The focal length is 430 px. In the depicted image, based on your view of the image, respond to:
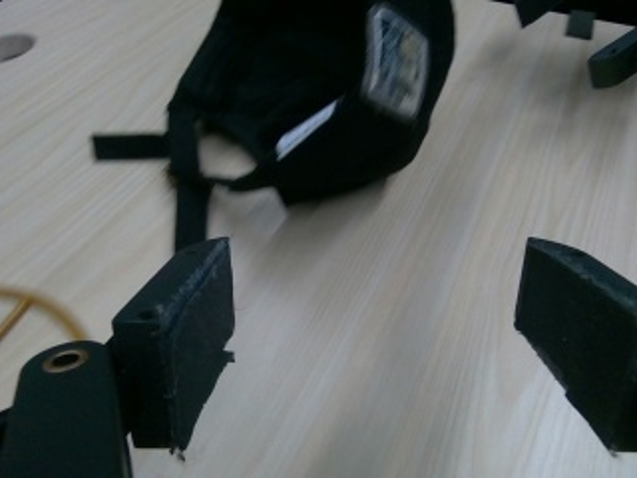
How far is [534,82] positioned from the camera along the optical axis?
0.309 meters

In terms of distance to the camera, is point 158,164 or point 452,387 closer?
point 452,387

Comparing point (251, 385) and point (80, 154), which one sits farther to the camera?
point (80, 154)

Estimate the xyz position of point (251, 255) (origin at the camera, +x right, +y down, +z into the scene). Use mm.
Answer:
(-34, 9, 226)

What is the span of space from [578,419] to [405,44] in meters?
0.161

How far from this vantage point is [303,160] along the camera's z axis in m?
0.192

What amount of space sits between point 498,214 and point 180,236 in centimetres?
17.4

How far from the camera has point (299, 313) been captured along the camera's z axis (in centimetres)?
20.4

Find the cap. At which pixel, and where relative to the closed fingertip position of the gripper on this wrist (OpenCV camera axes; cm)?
(315, 90), offset (-1.7, -11.0, 18.7)

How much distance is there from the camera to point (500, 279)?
208 millimetres

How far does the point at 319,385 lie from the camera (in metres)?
0.182

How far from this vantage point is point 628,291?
0.071 meters

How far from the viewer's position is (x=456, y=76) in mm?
317

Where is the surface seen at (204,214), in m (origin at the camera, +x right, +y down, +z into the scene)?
(-0.063, -0.014, 0.244)

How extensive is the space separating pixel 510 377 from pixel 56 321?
0.207 metres

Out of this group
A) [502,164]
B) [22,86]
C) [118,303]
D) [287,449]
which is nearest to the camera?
[287,449]

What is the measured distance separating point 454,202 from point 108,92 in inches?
10.32

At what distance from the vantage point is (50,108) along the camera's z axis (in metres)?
0.317
